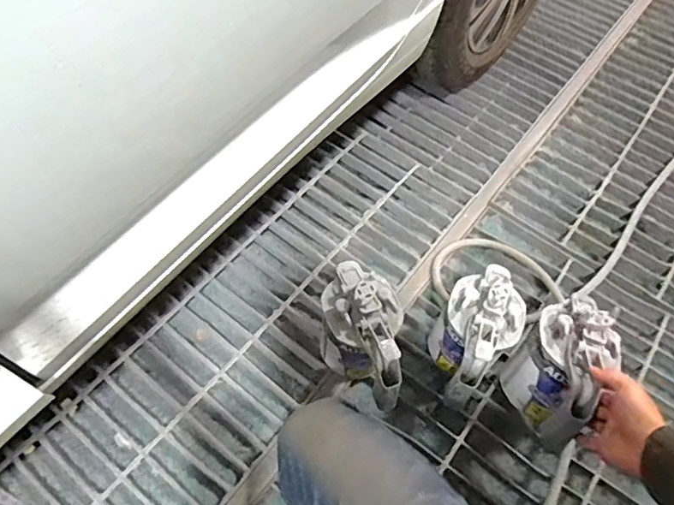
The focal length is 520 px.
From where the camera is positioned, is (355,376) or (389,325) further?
(355,376)

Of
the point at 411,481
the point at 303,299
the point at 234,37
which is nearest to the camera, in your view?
the point at 411,481

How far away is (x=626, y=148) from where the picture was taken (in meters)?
1.152

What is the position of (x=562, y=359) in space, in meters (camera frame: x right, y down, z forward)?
(0.292, 0.139, 0.684)

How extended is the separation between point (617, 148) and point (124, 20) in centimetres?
101.7

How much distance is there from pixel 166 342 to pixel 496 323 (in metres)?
0.527

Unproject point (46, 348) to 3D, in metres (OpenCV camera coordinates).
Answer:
(-0.268, 0.089, 0.473)

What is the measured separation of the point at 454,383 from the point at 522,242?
1.361 ft

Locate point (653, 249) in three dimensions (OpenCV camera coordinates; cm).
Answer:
(61.3, -0.6, 102.9)

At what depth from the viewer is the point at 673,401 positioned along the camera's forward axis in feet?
2.896

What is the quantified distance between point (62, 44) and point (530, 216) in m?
0.865

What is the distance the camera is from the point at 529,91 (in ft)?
4.112

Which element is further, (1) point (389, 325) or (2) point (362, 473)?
(1) point (389, 325)

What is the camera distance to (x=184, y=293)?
2.974ft

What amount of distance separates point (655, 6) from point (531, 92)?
1.748 feet

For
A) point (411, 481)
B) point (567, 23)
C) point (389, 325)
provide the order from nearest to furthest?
1. point (411, 481)
2. point (389, 325)
3. point (567, 23)

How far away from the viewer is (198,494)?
0.748 m

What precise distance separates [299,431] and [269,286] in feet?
1.153

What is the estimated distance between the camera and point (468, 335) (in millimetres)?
724

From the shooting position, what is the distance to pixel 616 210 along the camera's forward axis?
3.516 feet

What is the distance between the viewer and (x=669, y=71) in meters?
1.306

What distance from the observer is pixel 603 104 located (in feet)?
4.057

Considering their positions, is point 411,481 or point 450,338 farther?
point 450,338
